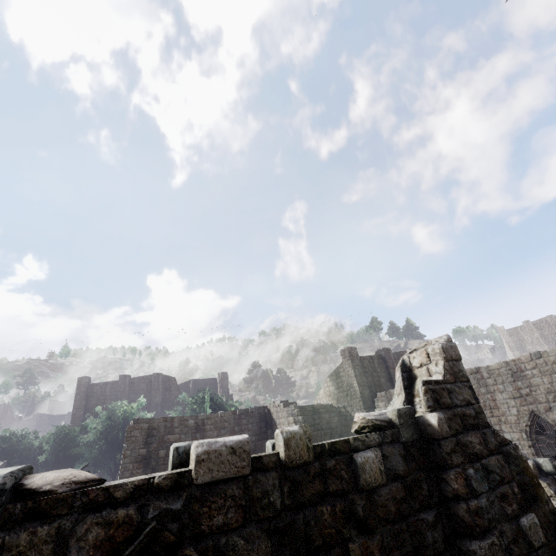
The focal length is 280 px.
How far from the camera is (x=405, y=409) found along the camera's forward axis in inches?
170

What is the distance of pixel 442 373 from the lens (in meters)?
4.73

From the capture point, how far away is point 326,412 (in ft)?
81.7

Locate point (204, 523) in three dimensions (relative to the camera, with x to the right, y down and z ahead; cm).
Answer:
(-70, 235, 266)

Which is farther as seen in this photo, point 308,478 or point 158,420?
point 158,420

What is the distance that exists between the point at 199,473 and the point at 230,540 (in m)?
0.69

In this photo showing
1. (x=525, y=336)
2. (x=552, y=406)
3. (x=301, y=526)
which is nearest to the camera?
(x=301, y=526)

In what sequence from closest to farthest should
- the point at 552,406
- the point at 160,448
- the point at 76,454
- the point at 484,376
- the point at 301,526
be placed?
the point at 301,526
the point at 552,406
the point at 484,376
the point at 160,448
the point at 76,454

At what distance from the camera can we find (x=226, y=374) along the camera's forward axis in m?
47.2

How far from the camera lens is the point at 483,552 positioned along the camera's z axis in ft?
11.1

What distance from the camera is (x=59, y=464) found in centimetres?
2622

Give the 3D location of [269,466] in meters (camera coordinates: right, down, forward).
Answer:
(-0.09, 2.14, 3.14)

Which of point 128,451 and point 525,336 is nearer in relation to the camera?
point 128,451

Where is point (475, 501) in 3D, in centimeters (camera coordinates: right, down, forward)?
(265, 300, 372)

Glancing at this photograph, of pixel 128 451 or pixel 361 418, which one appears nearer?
pixel 361 418

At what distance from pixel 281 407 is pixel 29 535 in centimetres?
2001

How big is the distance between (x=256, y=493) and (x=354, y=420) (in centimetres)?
195

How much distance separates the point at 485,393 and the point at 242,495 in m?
20.1

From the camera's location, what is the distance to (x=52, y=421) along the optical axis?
7525 centimetres

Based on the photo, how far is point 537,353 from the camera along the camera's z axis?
15.1 m

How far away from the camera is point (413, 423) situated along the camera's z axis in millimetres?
4250

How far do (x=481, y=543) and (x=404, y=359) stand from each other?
2.94 m

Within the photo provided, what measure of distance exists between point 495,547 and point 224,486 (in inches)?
140
